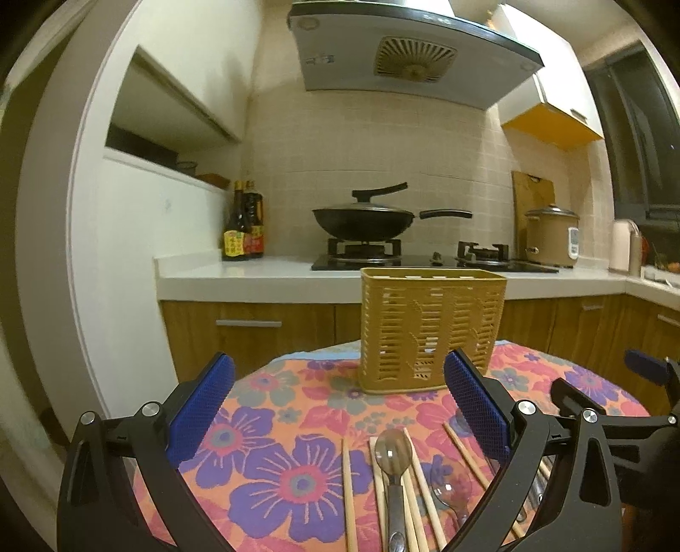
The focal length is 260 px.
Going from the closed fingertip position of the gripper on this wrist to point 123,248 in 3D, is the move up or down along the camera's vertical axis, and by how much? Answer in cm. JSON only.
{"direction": "up", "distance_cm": 9.7}

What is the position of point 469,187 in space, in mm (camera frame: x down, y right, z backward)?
(-431, 590, -1030)

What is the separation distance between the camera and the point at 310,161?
100.3 cm

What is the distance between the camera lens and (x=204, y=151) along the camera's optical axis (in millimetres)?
953

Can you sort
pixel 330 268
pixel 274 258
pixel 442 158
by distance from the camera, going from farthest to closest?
pixel 442 158, pixel 274 258, pixel 330 268

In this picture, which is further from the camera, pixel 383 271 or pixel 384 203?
pixel 384 203

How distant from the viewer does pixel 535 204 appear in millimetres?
1012

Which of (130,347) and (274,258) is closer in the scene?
(130,347)

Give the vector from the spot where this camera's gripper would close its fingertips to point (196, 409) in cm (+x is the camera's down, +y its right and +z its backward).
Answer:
(0.9, -4.9, 5.9)

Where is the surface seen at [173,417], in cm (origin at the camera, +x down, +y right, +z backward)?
(4.2, -5.1, -6.1)

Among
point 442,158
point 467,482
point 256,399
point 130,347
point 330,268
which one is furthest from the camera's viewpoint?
point 442,158

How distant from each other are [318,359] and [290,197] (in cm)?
81.5

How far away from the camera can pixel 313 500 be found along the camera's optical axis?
14.7 cm

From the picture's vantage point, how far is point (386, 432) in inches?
8.10

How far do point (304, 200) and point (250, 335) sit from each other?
0.687 meters

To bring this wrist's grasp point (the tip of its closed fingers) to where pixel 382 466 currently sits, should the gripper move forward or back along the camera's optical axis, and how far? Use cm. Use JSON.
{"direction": "forward", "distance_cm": 3.9}

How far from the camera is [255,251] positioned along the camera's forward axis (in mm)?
890

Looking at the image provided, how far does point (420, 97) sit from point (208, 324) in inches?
48.65

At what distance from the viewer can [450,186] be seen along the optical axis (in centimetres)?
103.1

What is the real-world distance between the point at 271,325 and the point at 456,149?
3.554ft

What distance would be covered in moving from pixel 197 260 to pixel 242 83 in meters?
0.798

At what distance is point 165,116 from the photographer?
22.72 inches

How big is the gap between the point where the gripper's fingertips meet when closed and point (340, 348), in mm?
303

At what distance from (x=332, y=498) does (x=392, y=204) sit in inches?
41.09

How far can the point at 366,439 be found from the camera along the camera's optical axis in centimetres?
21.9

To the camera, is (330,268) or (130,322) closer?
(130,322)

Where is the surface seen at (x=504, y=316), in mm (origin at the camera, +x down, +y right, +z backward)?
(82, 383, -518)
